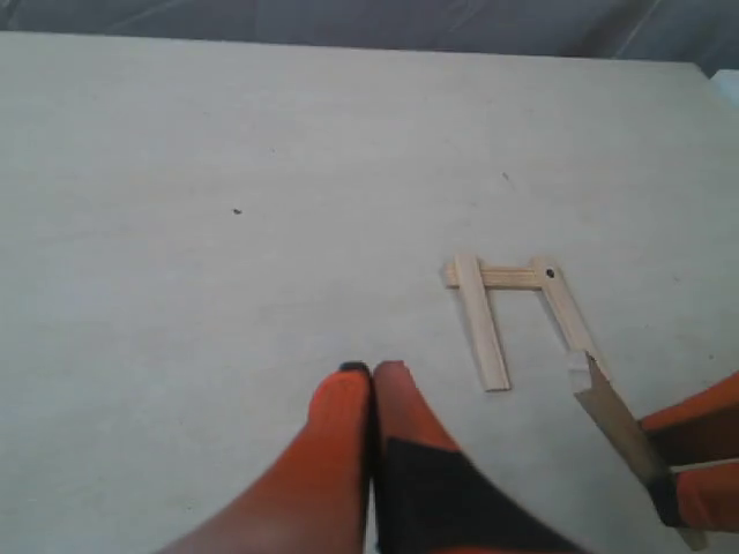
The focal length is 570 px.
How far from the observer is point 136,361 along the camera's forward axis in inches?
13.37

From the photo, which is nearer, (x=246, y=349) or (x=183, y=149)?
(x=246, y=349)

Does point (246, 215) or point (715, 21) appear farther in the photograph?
point (715, 21)

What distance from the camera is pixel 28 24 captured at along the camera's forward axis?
605mm

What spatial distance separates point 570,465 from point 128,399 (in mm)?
288

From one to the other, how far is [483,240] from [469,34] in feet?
1.350

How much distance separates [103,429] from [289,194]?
0.714ft

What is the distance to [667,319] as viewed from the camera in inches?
20.02

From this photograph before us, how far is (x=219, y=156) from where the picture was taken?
0.457 metres

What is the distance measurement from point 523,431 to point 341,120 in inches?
12.26

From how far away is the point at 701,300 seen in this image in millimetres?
538

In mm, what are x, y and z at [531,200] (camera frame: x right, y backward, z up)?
(157, -548, 49)

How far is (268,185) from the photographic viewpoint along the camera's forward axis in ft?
1.490

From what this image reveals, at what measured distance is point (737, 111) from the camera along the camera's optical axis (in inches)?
31.91

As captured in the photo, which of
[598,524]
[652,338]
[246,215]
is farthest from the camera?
[652,338]

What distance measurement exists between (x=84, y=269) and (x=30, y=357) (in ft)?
0.209

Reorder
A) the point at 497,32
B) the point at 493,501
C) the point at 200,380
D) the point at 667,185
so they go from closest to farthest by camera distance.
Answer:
the point at 493,501, the point at 200,380, the point at 667,185, the point at 497,32

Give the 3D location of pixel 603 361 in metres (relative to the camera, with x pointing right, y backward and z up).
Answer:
(0.187, -0.454, -0.088)

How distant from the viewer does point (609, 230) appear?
557mm

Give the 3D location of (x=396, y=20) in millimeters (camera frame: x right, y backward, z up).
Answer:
(36, -733, 296)

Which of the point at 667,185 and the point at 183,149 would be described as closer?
the point at 183,149

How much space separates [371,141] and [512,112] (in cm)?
19.4

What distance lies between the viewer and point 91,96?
0.452 metres
